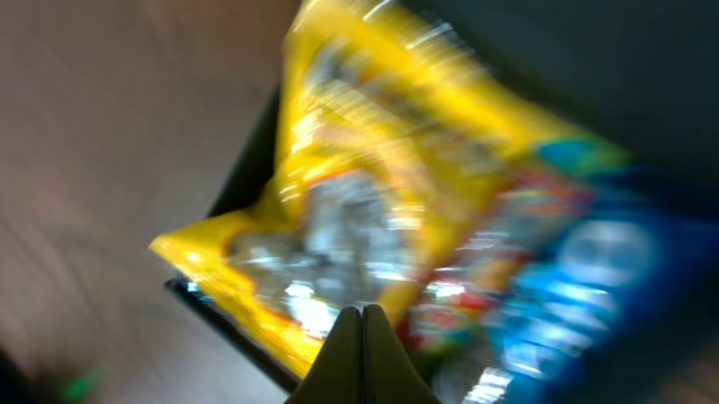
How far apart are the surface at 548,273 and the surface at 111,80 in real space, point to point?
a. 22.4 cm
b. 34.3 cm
b.
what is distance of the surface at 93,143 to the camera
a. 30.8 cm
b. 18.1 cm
a.
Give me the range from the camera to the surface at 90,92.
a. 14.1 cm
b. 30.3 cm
b.
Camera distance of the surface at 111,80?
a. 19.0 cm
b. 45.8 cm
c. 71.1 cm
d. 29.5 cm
d.
